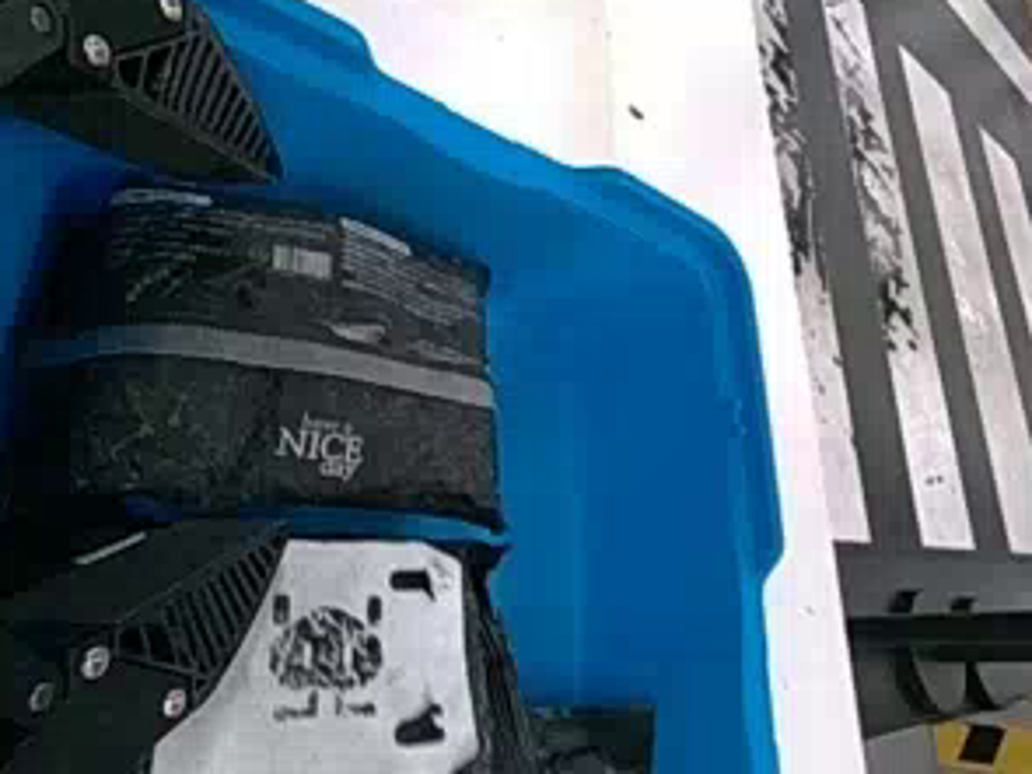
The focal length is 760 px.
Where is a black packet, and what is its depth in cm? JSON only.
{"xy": [257, 365], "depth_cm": 18.1}
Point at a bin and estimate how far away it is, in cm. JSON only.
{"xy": [638, 453], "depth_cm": 27.8}
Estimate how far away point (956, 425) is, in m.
2.64
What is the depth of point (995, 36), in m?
4.73
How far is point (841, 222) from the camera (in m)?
2.46
